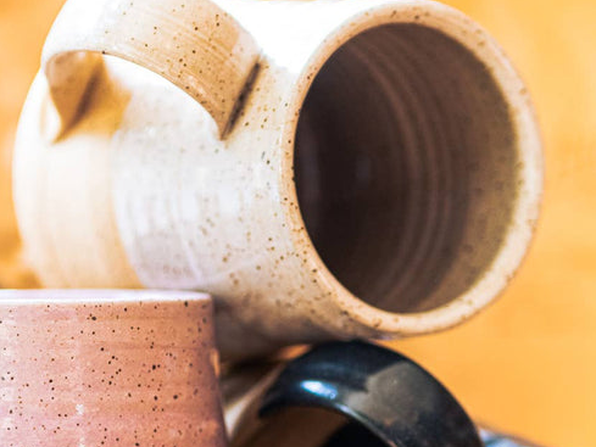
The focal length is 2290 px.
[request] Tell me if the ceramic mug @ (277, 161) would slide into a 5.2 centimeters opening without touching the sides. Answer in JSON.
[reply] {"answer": false}
